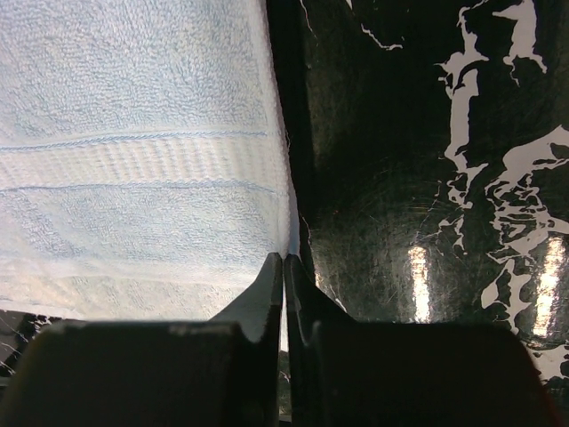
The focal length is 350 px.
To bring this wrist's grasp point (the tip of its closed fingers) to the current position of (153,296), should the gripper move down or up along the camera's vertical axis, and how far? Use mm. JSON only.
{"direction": "down", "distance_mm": 30}

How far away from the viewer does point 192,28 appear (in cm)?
11.7

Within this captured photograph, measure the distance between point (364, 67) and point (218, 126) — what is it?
0.059m

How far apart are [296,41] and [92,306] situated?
224 mm

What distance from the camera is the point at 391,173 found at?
130 mm

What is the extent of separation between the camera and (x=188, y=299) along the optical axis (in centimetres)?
20.8

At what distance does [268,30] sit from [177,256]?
0.408 feet

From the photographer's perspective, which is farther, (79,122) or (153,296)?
(153,296)

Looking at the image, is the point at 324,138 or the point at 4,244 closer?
the point at 324,138

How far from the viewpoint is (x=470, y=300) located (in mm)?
156

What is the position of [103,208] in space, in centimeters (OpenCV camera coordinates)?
(-9.7, -0.5, 18.1)

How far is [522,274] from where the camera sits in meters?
0.141

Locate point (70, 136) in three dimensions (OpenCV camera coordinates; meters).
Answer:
(-0.100, -0.037, 0.158)

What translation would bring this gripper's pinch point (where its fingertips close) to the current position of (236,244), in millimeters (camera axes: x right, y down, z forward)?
(-24, -6, 22)

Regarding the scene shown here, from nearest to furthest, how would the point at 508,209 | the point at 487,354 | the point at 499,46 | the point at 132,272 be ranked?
the point at 487,354 → the point at 499,46 → the point at 508,209 → the point at 132,272

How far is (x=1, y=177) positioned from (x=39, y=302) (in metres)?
0.114

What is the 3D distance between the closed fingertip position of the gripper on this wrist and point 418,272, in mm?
60

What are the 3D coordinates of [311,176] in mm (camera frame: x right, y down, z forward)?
(9, -16, 139)

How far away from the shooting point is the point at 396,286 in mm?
162

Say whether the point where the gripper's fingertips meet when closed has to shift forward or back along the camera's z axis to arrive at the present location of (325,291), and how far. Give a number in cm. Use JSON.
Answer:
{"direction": "forward", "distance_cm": 2.7}

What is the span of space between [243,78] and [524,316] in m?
0.157

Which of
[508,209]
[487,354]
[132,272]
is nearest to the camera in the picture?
[487,354]

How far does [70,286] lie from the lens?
0.233m

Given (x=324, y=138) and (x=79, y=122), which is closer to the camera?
(x=324, y=138)

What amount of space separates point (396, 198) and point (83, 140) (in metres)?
0.141

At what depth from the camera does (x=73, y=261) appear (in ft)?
0.711

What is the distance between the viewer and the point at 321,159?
5.26 inches
